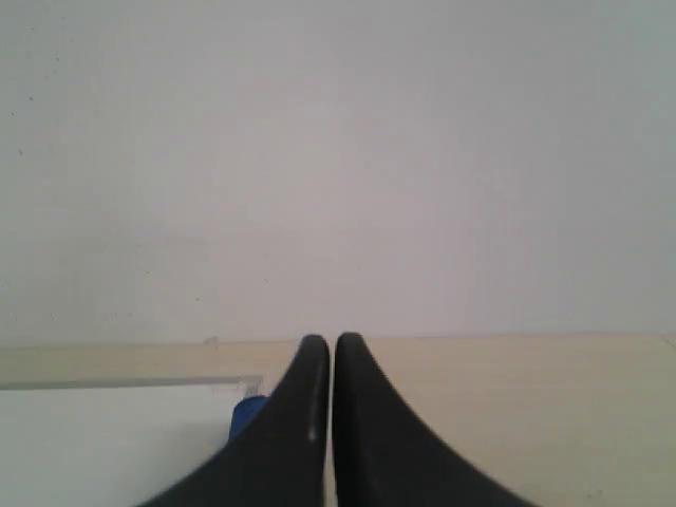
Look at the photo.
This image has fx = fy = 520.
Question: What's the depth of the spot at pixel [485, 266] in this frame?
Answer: 660 mm.

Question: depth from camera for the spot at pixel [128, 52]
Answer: 602 mm.

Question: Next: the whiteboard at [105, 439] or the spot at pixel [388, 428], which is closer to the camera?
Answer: The spot at pixel [388, 428].

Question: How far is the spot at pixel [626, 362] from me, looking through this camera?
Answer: 608 mm.

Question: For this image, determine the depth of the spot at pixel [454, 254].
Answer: 656 mm.

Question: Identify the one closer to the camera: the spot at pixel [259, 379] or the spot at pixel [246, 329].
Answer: The spot at pixel [259, 379].

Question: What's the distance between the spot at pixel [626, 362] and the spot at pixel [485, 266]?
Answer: 190 mm.

